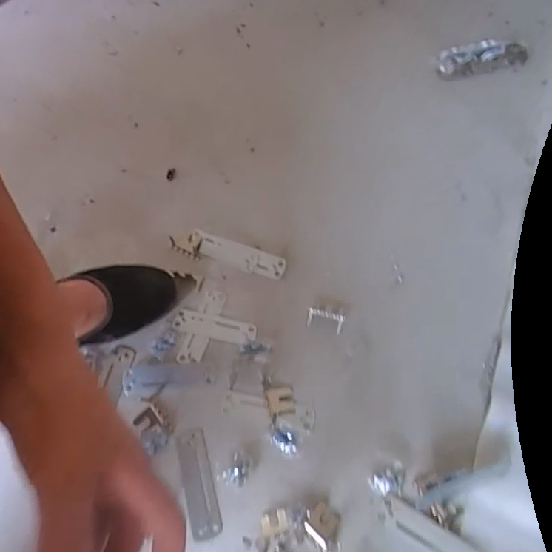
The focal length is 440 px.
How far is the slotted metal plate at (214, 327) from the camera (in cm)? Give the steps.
Endpoints: (173, 318), (256, 337)
True size ≈ 9.6 cm
Size in pixels = √((256 - 173)² + (337 - 318)²) = 85 px
Distance = focal length · true size / size in pixels = 440 · 9.6 / 85 = 49.7 cm
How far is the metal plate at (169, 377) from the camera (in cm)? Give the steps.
Endpoints: (122, 381), (215, 376)
True size ≈ 9.9 cm
Size in pixels = √((215 - 122)² + (381 - 376)²) = 93 px
Distance = focal length · true size / size in pixels = 440 · 9.9 / 93 = 46.8 cm
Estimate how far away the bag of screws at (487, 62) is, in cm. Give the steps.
Endpoints: (435, 67), (526, 48)
True size ≈ 15.6 cm
Size in pixels = √((526 - 435)² + (67 - 48)²) = 93 px
Distance = focal length · true size / size in pixels = 440 · 15.6 / 93 = 73.8 cm
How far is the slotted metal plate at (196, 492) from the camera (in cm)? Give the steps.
Endpoints: (186, 430), (209, 540)
True size ≈ 10.6 cm
Size in pixels = √((209 - 186)² + (540 - 430)²) = 112 px
Distance = focal length · true size / size in pixels = 440 · 10.6 / 112 = 41.6 cm
